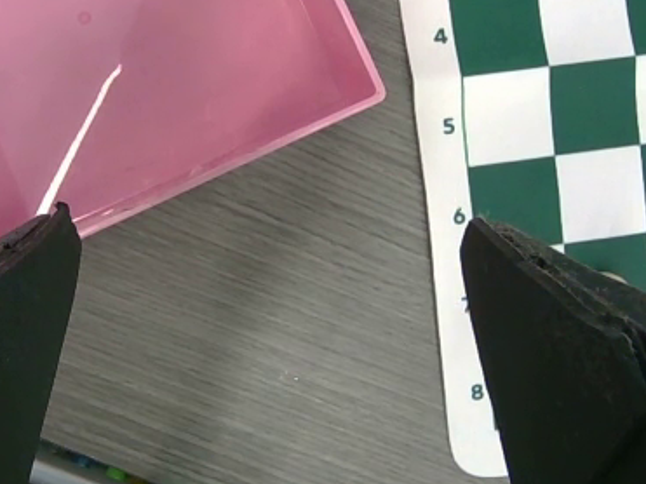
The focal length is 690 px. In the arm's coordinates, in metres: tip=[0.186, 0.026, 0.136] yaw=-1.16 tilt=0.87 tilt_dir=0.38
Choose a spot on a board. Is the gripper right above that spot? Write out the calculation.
Board: pixel (625, 25)
Spot straight below the gripper: (261, 194)
Gap right in the image ~ 0.149 m
Gap up in the image ~ 0.070 m
Image right, in the arm's axes = (cos(yaw), sin(yaw)) = (cos(-1.16), sin(-1.16)) = (0.399, -0.917)
Image up, in the arm's axes = (-sin(yaw), cos(yaw)) = (0.917, 0.399)
Move = gap right * image right + gap up * image up = 0.149 * (0.399, -0.917) + 0.070 * (0.917, 0.399) = (0.124, -0.109) m
New position = tip + move = (0.186, 0.026) + (0.124, -0.109) = (0.310, -0.083) m
Length of the move = sqrt(0.124**2 + (-0.109)**2) = 0.165 m
Lined up (within 0.02 m)? 0.165 >= 0.02, so no
